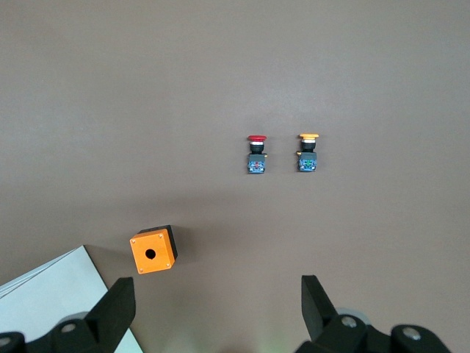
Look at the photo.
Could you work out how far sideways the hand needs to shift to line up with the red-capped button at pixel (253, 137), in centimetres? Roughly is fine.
5cm to the right, roughly.
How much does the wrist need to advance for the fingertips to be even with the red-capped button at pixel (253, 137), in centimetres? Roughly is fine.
Roughly 44cm ahead of the tips.
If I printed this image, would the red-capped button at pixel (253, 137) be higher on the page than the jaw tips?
Yes.
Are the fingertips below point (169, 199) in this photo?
Yes.
